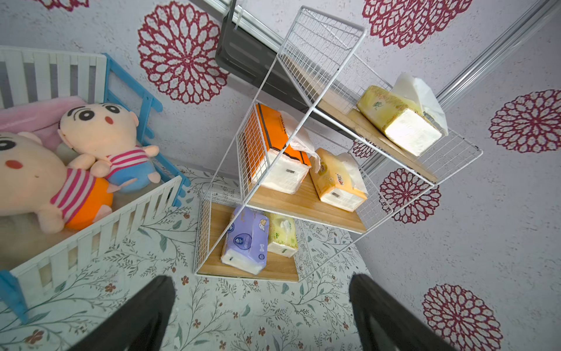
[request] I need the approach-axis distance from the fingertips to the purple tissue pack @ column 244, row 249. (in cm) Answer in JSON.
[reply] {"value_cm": 26.9}
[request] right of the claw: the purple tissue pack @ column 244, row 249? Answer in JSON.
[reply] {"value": false}
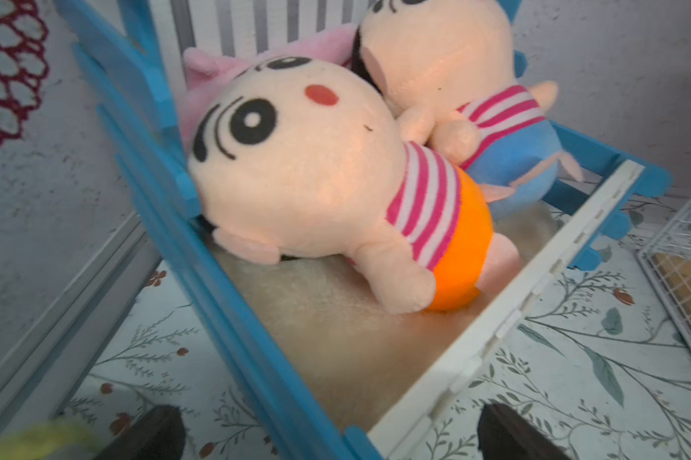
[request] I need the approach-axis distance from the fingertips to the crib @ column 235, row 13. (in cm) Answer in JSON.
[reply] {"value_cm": 22.1}
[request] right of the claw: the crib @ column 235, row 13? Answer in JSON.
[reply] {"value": false}
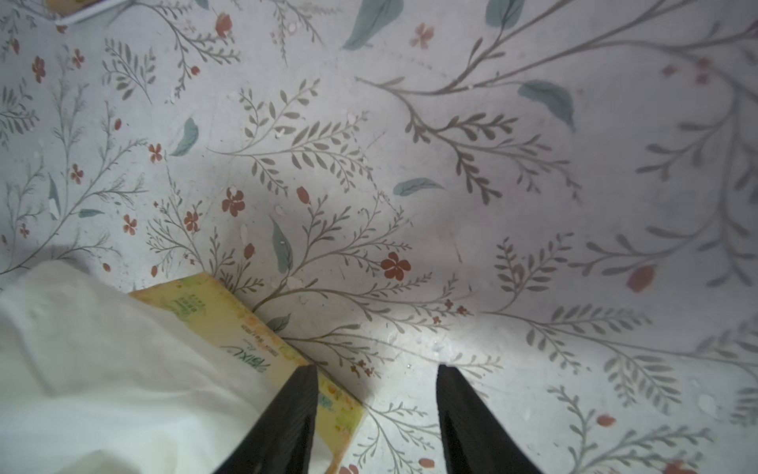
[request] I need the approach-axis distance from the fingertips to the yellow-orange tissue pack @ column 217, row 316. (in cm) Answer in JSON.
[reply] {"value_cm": 4.4}
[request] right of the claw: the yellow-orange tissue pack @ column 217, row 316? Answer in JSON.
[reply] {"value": false}
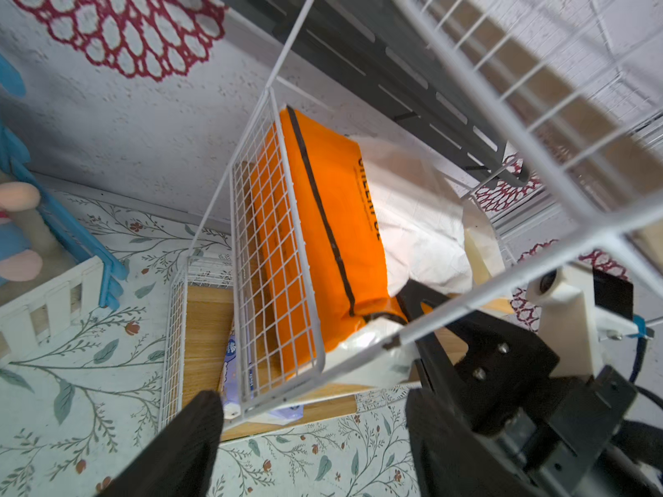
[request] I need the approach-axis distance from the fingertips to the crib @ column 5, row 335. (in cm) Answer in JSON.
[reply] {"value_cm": 11.6}
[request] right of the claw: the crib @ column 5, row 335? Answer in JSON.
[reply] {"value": false}
